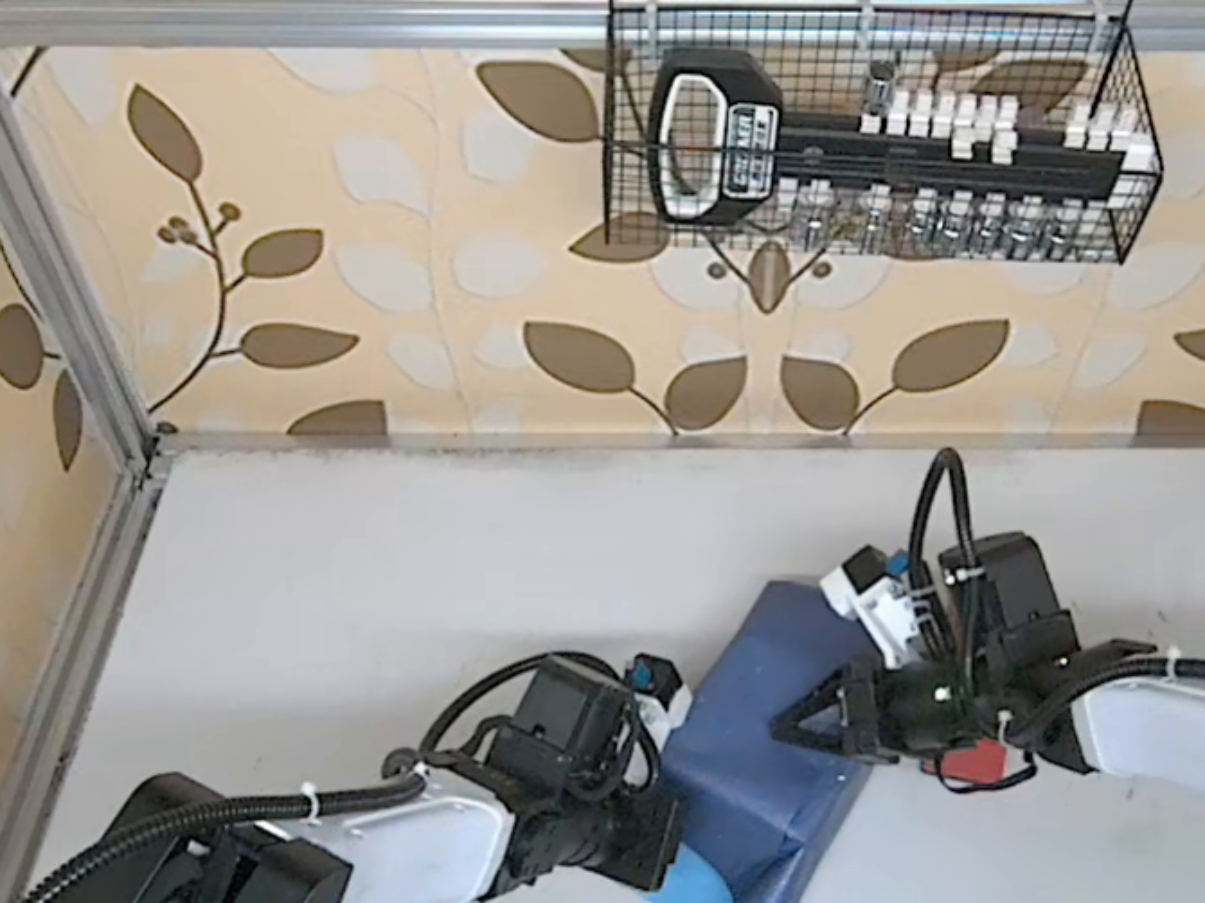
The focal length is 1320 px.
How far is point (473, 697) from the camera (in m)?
0.889
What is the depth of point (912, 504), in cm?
89.0
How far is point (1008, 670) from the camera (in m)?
0.803
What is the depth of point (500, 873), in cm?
69.5
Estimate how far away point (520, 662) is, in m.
0.888
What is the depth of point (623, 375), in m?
1.207
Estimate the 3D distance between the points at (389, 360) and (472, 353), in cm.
7.5
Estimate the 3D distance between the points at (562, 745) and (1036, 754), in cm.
27.3
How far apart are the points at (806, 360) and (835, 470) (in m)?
0.107
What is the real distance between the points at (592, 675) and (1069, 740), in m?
0.272
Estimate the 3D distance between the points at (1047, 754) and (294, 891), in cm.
43.5
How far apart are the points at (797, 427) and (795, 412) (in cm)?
1.4
